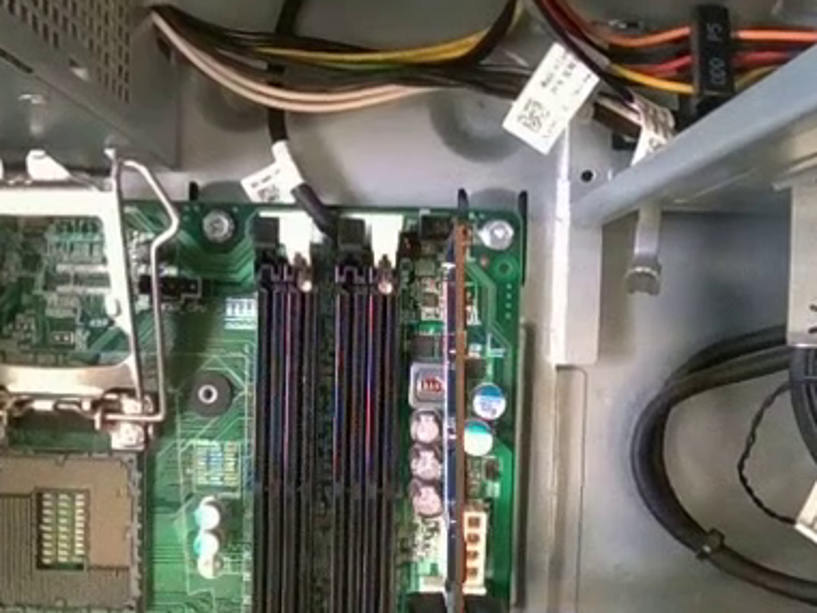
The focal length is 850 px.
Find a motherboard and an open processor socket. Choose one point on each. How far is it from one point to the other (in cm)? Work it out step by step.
Motherboard: pixel (205, 457), depth ~ 22.3 cm
Open processor socket: pixel (56, 525), depth ~ 22.3 cm
Difference across the image ~ 4.3 cm
Depth difference = 22.3 - 22.3 = 0.0 cm
Distance = sqrt(difference across the image**2 + depth difference**2) = sqrt(4.3**2 + 0.0**2) = 4.3 cm
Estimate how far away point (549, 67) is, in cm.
19.0
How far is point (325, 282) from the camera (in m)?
0.215
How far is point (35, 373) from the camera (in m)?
0.216
